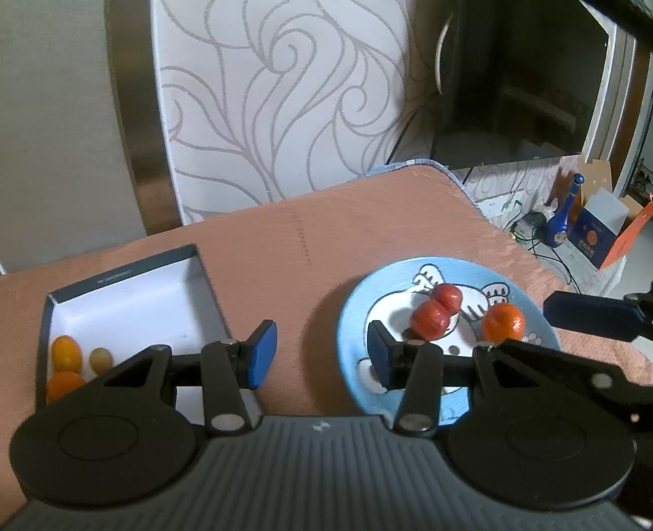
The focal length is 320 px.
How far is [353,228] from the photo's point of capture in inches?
15.45

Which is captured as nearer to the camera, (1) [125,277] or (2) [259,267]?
(1) [125,277]

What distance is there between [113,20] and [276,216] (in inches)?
13.01

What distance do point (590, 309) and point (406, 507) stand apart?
13.0cm

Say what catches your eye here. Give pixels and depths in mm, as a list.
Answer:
- white box (132, 293): 273 mm
- blue cartoon plate (357, 310): 262 mm
- orange mandarin (504, 322): 240 mm

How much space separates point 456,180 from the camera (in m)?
0.550

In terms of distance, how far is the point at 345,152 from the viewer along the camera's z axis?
55.5cm

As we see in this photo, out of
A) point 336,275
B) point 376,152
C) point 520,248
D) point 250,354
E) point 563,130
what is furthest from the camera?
point 563,130

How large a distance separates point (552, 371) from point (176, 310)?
291 mm

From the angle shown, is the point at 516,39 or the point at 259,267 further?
the point at 516,39

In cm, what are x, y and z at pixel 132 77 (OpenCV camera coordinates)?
(-22.4, -21.5, 26.9)

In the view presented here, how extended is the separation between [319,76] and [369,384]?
444mm

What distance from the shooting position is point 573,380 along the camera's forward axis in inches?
3.22

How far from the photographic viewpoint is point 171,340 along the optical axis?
0.823 ft

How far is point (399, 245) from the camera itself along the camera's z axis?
37.3 cm

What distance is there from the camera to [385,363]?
0.115 meters

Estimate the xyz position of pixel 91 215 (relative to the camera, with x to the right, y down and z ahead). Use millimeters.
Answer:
(-324, -66, 349)

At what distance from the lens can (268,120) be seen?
45.2 centimetres
